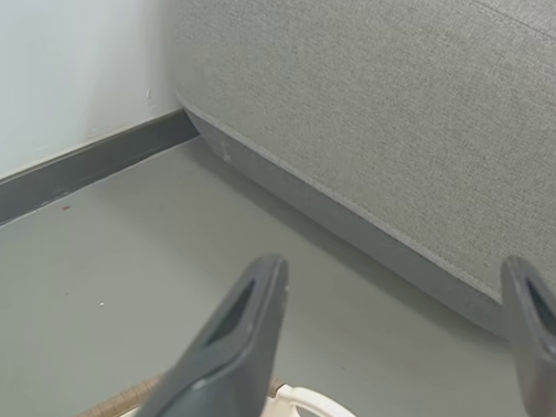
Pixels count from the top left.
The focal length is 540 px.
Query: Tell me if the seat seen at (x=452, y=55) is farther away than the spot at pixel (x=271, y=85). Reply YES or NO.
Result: NO
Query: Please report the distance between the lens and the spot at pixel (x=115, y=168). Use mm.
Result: around 673 millimeters
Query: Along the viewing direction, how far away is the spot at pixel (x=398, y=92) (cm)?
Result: around 40.9 centimeters
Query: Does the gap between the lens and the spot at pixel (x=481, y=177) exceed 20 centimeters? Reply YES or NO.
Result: YES
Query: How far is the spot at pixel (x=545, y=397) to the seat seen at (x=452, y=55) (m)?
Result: around 0.338 meters
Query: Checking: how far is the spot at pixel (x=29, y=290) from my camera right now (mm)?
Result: around 538 millimeters
